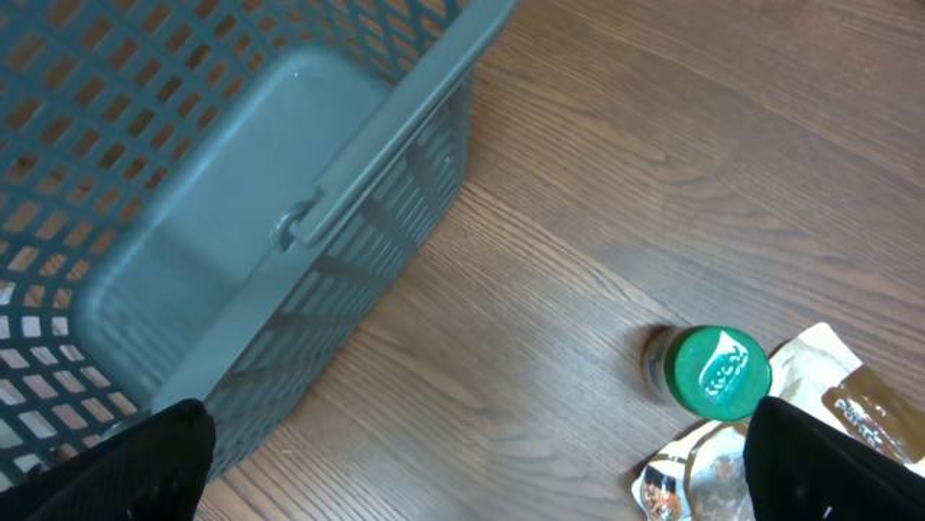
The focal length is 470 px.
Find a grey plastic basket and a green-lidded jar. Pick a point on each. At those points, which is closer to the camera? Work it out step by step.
Grey plastic basket: pixel (236, 136), depth ≈ 44.5 cm
Green-lidded jar: pixel (704, 362), depth ≈ 32.3 cm
Depths: 32.3 < 44.5
Answer: green-lidded jar
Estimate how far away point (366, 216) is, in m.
0.25
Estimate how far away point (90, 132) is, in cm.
35.4
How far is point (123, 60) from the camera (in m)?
0.34
